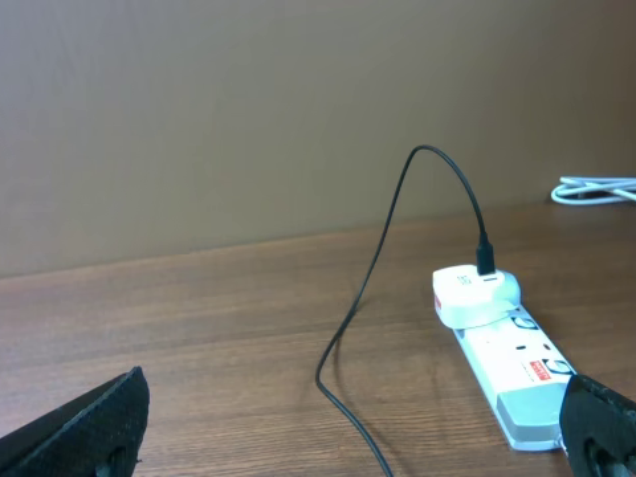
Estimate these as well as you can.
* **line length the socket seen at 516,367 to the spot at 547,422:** 47 mm.
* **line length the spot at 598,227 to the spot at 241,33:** 501 mm.
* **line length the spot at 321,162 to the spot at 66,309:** 372 mm.
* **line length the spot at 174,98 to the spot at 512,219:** 474 mm.
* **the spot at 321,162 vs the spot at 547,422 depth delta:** 340 mm.
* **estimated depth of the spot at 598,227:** 506 mm.
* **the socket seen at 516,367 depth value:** 298 mm.
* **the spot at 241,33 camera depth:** 530 mm.
